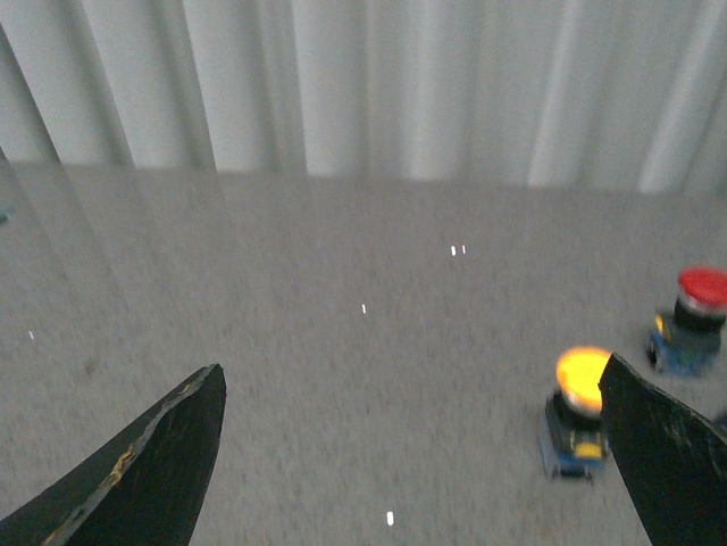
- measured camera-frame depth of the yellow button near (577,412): 24.4 cm
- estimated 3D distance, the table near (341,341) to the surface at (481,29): 42.5 cm
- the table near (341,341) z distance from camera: 38.2 cm
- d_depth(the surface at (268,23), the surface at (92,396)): 26.1 cm
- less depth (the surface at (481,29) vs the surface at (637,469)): the surface at (637,469)
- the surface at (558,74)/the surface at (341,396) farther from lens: the surface at (558,74)
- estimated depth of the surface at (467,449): 29.2 cm
